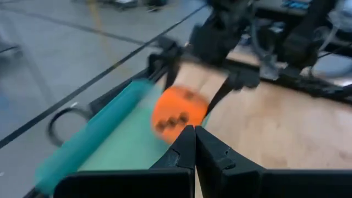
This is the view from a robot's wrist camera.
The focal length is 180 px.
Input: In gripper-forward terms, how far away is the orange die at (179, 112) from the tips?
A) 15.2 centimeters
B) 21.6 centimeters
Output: A)
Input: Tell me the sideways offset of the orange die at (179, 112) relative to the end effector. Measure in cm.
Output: left by 0.8 centimeters
